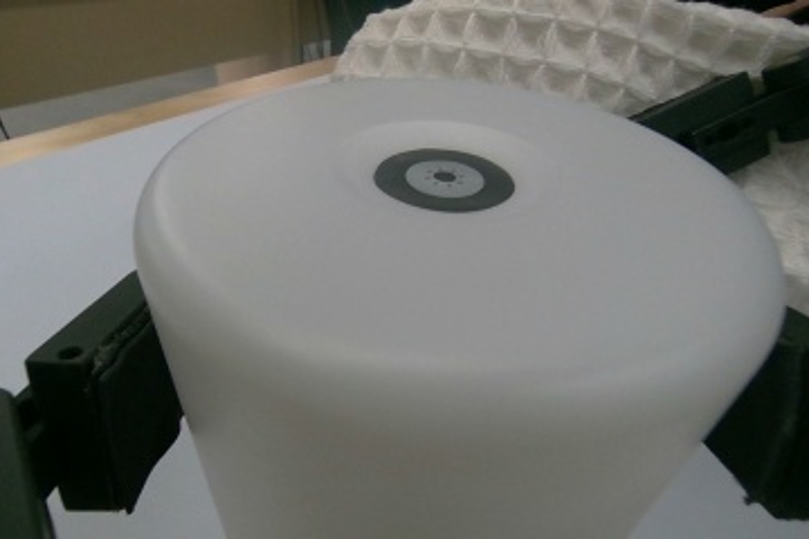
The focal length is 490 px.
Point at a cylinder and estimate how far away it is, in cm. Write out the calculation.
Position in the image: (452, 279)
Endpoints: (151, 308), (783, 308)
Size in pixels = 783 - 151 = 632 px
Actual size ≈ 7.0 cm
Distance from the camera = focal length * actual size / size in pixels = 490 * 7.0 / 632 = 5.4 cm
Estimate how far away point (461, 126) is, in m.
0.07
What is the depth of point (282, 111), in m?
0.08
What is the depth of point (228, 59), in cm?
171.3
